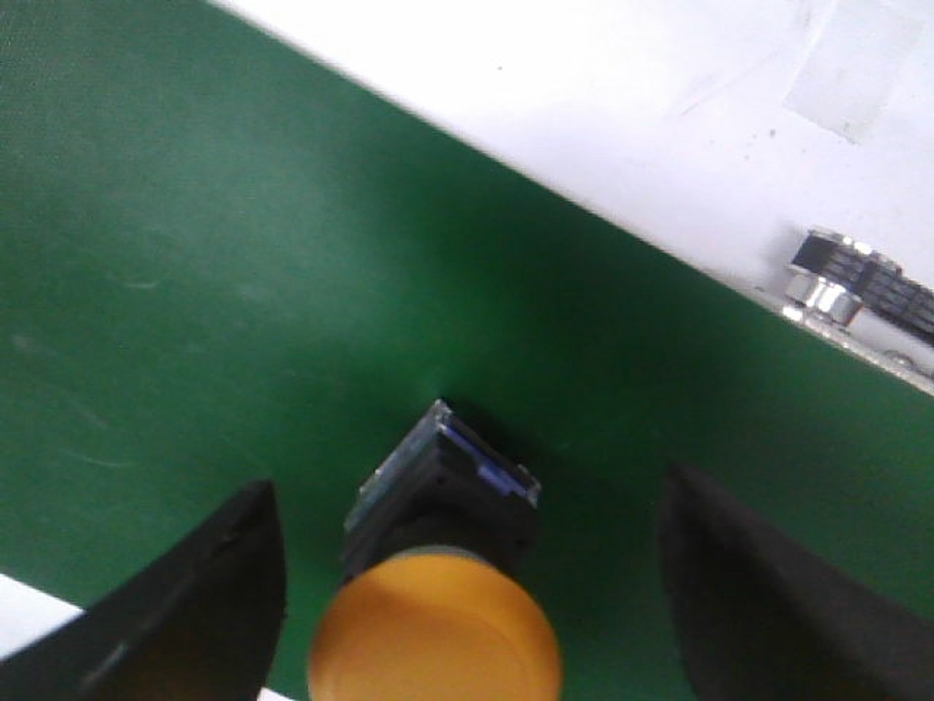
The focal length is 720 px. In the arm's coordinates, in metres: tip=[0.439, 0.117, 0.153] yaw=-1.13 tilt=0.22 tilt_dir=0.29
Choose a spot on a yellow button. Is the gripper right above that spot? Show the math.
Yellow button: pixel (426, 627)
Spot straight below the gripper: (480, 531)
Error right in the picture ≈ -0.008 m
Error up in the picture ≈ -0.007 m
Picture right, in the arm's axes = (cos(yaw), sin(yaw)) = (cos(-1.13), sin(-1.13)) = (0.427, -0.904)
Picture up, in the arm's axes = (-sin(yaw), cos(yaw)) = (0.904, 0.427)
Move = error right × picture right + error up × picture up = -0.008 × (0.427, -0.904) + (-0.007) × (0.904, 0.427) = (-0.010, 0.004) m
Goal = tip + move = (0.439, 0.117) + (-0.010, 0.004) = (0.429, 0.121) m
Length of the move = √((-0.010)² + 0.004²) = 0.011 m
Lined up (within 0.02 m)? 0.011 < 0.02, so yes
